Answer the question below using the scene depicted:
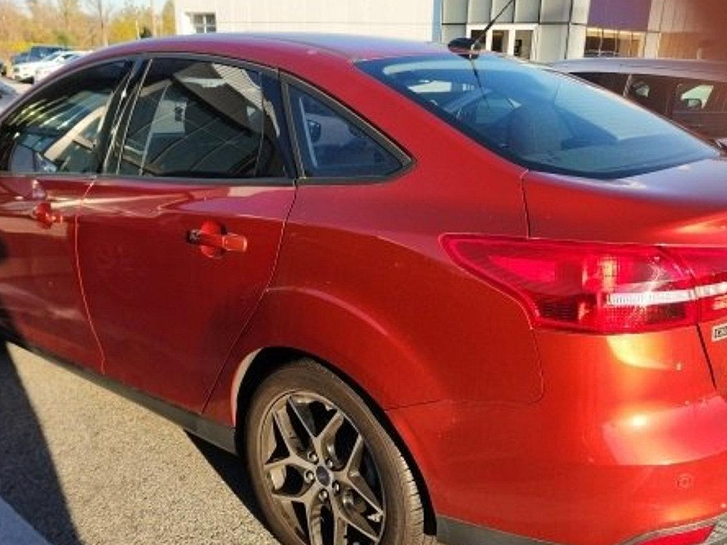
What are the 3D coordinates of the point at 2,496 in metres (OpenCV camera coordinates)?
(-1.35, 0.84, 2.73)

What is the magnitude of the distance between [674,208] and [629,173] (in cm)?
32

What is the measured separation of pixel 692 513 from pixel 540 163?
95 cm

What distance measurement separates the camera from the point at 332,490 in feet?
7.29

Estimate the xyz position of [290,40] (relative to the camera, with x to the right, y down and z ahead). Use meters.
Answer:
(-0.26, -0.81, 2.56)

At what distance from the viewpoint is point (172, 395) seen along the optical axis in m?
2.66

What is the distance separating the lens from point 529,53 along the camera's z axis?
77.9 ft

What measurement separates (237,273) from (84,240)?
914 millimetres

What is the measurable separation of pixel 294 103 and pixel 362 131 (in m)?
0.31

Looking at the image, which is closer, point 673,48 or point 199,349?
point 673,48

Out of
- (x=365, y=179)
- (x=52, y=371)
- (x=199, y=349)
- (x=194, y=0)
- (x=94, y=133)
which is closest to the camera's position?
(x=365, y=179)

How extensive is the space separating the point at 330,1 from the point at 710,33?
39172 millimetres

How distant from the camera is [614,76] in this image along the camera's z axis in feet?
19.1

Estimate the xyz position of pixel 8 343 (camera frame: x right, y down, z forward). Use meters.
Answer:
(-2.03, 0.41, 4.21)

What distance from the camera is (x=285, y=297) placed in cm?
213

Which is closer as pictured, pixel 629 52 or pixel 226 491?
pixel 629 52

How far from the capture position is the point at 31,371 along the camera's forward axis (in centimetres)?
384

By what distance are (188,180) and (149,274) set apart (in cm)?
37

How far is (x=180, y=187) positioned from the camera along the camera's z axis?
98.2 inches

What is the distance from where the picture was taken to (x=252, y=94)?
2.43 meters

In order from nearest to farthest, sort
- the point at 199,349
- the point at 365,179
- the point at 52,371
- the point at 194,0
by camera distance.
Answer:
the point at 365,179 → the point at 199,349 → the point at 52,371 → the point at 194,0

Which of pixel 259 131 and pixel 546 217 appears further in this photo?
pixel 259 131

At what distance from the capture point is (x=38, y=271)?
10.4ft
